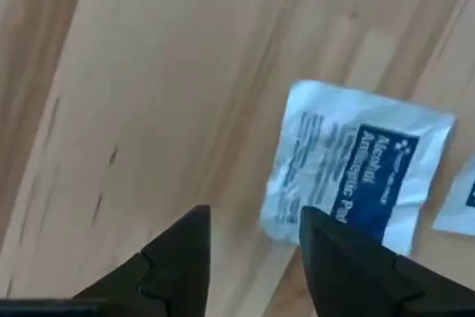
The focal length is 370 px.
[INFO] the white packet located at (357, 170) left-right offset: 3cm right
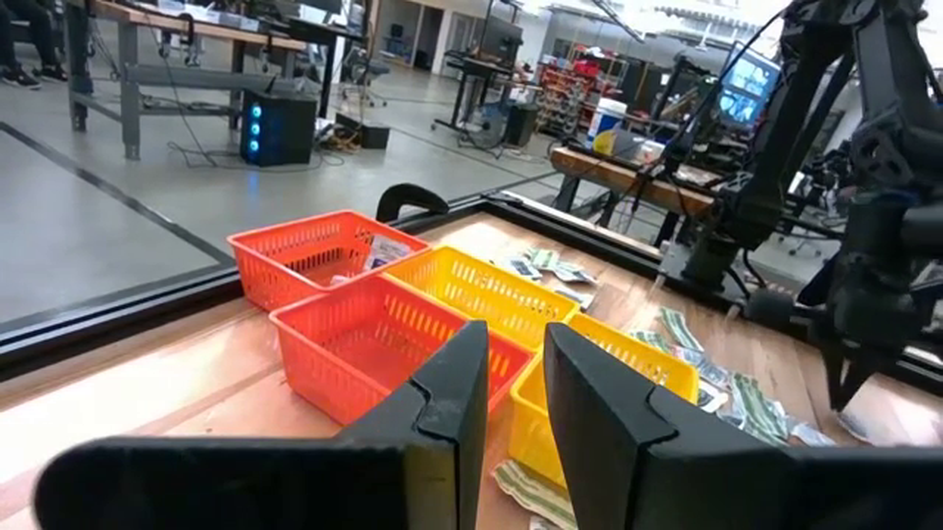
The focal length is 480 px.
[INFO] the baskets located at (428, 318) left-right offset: 5cm left
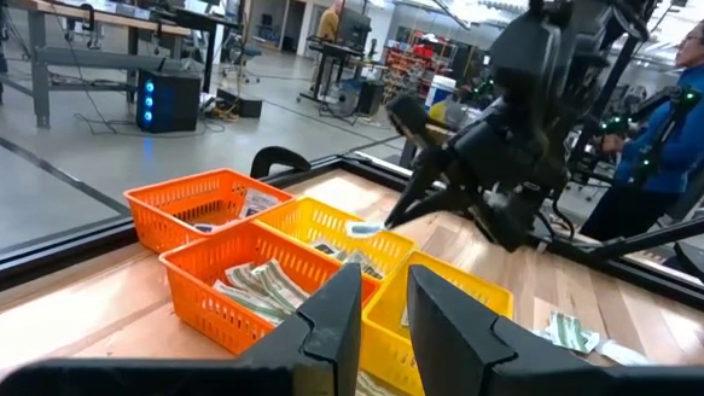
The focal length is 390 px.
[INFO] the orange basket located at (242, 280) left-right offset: 11cm left
